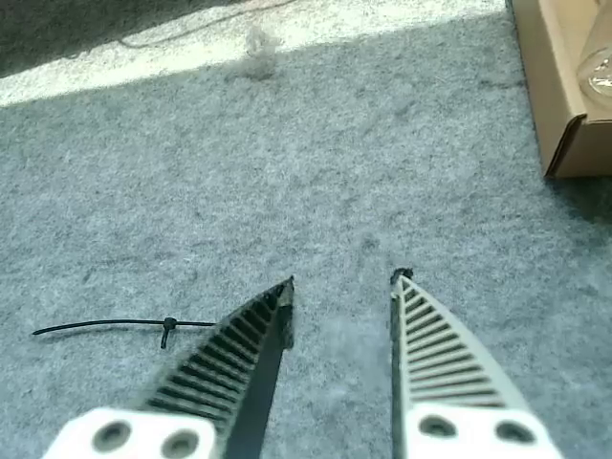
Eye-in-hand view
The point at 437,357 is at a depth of 4 in.
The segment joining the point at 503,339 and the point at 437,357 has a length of 4 in.
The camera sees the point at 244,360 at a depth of 4 in.
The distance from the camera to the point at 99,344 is 8 in.
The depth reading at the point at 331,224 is 8 in.
